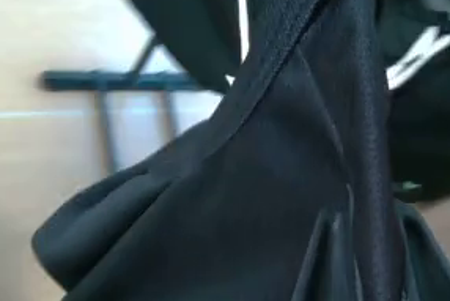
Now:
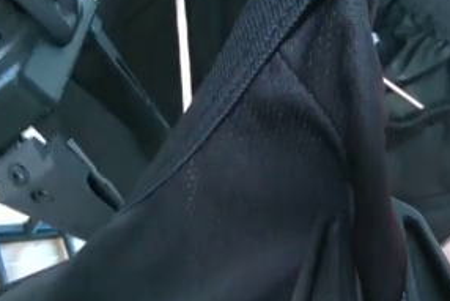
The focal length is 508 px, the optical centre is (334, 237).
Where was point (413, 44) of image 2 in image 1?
out of view
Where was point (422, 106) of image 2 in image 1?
out of view
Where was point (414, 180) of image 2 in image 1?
out of view
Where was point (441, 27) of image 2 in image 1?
out of view
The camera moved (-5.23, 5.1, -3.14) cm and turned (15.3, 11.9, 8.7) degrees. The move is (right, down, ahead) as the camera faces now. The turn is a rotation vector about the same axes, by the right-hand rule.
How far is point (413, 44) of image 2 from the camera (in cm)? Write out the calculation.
Match in image 1: out of view, so can't triangulate
Depth ~ 50.4 cm
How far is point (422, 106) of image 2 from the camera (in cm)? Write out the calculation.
Match in image 1: out of view, so can't triangulate
Depth ~ 52.4 cm
